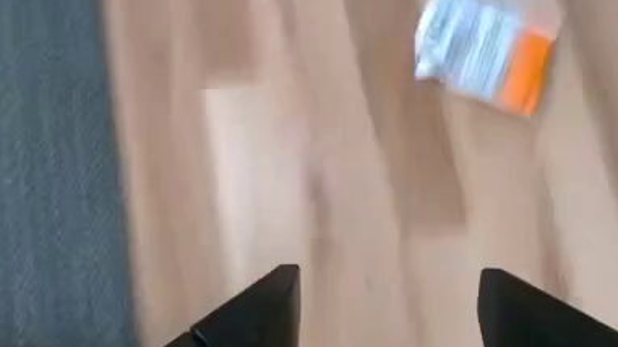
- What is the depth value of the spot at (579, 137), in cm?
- Roughly 27.3 cm.
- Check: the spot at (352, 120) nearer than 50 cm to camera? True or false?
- True.
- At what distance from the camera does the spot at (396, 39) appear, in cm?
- It's about 28.3 cm away.
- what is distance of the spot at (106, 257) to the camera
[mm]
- That's 257 mm.
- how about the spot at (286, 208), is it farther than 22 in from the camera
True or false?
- False.
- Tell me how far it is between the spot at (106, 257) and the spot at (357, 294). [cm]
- Roughly 12.2 cm in a straight line.
